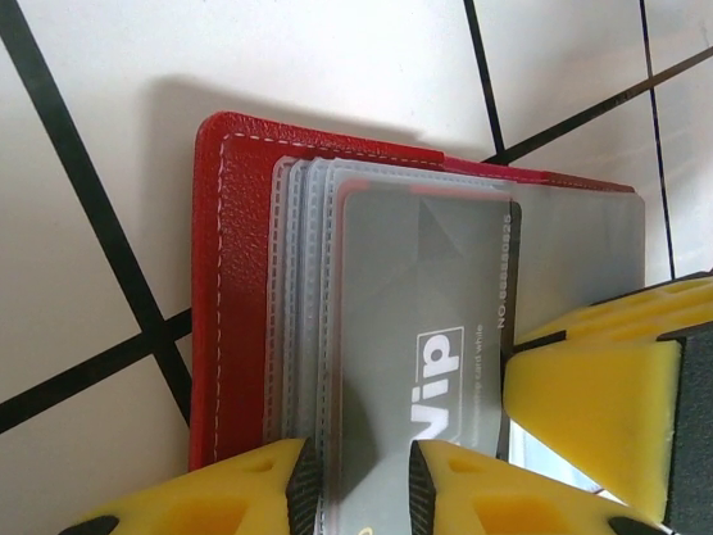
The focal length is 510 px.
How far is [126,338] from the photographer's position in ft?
0.26

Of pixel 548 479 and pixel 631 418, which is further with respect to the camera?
pixel 631 418

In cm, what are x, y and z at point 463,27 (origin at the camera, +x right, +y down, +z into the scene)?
(2.6, -5.9, 12.6)

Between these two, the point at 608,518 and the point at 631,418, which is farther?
the point at 631,418

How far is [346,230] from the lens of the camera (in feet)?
0.29

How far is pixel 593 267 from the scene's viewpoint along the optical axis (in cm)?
15.5

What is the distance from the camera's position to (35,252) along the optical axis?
7.2cm

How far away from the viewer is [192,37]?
8.4cm

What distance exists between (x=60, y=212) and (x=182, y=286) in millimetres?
21

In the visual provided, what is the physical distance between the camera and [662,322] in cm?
11.0

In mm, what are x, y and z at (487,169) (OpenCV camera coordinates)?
(32, -23, 123)

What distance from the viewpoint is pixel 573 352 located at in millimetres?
109

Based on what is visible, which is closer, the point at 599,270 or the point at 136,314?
the point at 136,314

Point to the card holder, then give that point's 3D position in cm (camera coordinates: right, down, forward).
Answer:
[239,223], at (-1.9, -0.7, 8.1)

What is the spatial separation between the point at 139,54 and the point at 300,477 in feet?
0.23

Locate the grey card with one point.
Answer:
[421, 313]

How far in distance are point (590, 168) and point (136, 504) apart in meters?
0.16

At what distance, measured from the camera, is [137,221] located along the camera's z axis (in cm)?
8.1

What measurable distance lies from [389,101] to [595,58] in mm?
95
